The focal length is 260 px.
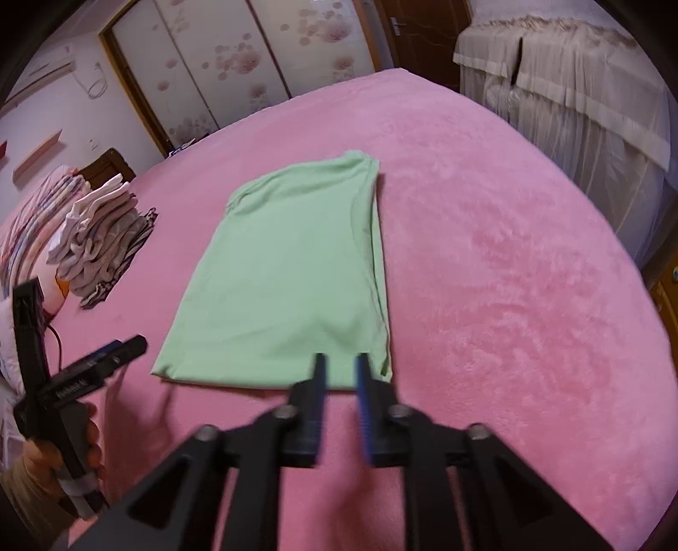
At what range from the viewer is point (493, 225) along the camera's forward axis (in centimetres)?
19.5

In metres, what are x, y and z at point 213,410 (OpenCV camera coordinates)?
(-0.104, 0.095, 0.180)

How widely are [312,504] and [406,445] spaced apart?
0.344ft

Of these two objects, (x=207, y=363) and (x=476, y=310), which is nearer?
(x=476, y=310)

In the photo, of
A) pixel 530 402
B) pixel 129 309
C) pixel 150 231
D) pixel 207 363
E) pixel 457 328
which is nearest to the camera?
pixel 530 402

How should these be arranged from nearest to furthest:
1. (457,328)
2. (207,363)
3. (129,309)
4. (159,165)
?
(457,328) → (207,363) → (129,309) → (159,165)

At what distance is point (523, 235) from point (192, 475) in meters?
0.26

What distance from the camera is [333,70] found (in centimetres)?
139.7

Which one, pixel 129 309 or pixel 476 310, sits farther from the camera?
pixel 129 309

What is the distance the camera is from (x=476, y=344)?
0.15 meters

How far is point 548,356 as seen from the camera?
0.405 ft

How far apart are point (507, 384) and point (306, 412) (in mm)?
121

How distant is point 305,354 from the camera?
0.601 feet

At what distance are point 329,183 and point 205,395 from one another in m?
0.27

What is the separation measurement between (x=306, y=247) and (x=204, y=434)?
0.652 ft

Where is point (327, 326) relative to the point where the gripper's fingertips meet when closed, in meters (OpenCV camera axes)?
(-0.010, -0.013, 0.059)

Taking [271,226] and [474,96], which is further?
[474,96]

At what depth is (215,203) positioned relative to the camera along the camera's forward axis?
0.42 m

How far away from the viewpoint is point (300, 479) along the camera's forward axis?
0.13 metres

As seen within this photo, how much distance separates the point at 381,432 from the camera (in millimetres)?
74

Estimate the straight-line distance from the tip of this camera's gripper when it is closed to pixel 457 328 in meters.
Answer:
0.08

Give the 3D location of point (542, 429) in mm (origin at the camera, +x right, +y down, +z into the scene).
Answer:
(117, 79, 101)

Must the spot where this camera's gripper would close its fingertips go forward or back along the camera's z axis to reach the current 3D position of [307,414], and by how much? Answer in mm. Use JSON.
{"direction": "back", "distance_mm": 47}

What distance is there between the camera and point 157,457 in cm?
16.2

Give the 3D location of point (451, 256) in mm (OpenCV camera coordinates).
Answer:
(88, -30, 192)

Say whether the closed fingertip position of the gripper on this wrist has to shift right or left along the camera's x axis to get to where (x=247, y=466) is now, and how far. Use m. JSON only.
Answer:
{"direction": "left", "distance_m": 0.026}

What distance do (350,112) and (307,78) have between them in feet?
5.07
